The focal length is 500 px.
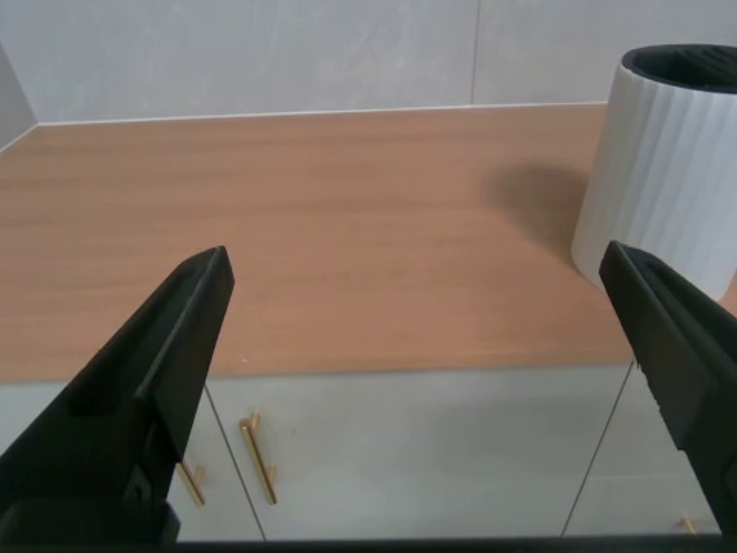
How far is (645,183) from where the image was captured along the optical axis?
15.86 inches

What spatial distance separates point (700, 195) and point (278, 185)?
1.639ft

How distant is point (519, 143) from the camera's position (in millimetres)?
778

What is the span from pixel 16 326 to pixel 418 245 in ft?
1.340

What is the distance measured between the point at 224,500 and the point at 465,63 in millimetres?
776

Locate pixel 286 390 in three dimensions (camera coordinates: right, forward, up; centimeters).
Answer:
(-7.3, 44.6, -10.2)

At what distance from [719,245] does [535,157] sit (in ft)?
1.187

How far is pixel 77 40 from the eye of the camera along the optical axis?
839mm

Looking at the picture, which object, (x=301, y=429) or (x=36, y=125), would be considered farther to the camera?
(x=36, y=125)

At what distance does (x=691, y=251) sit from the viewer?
0.412m

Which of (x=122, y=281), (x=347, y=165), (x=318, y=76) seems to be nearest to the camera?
(x=122, y=281)

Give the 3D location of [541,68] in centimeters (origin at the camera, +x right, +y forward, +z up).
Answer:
(30.6, 87.2, 36.9)

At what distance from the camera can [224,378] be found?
42.8cm

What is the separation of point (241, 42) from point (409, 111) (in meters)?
0.310

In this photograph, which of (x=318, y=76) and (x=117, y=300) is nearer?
(x=117, y=300)

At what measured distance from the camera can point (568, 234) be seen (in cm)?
56.3

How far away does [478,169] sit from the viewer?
0.707m

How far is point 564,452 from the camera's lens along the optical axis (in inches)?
21.32

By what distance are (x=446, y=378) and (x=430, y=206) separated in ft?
0.846

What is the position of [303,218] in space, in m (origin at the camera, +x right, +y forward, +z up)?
(-0.079, 0.612, 0.071)

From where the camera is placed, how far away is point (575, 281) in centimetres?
49.4

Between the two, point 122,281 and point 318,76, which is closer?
point 122,281

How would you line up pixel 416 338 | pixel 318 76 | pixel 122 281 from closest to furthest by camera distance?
pixel 416 338
pixel 122 281
pixel 318 76
